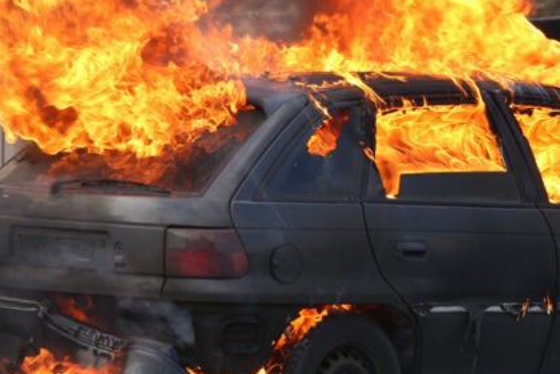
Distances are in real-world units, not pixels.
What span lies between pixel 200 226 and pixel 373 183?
3.88 ft

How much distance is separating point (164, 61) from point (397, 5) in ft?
6.80

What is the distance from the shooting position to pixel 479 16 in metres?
19.5

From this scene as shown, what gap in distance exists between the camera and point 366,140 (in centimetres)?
1717

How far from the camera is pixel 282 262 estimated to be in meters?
16.3

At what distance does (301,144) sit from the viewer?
1674 centimetres

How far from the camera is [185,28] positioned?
17.7 meters

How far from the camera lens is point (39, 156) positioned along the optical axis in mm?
17715

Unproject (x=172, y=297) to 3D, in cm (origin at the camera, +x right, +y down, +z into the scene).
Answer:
(-39, 40, 1607)

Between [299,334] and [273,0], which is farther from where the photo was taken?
[273,0]

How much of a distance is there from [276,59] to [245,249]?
228 centimetres

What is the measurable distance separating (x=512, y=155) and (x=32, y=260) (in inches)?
84.2

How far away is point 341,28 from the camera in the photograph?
1888 cm

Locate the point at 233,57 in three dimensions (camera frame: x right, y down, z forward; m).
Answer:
(-0.19, -0.52, 17.86)

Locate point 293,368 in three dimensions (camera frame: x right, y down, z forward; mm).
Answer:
(50, 674, 16360)

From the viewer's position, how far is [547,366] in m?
17.9

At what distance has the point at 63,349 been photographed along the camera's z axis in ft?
54.0

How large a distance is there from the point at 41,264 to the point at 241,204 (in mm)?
1031

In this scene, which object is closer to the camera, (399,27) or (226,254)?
(226,254)

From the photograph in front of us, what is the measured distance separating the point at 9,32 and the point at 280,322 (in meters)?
2.13
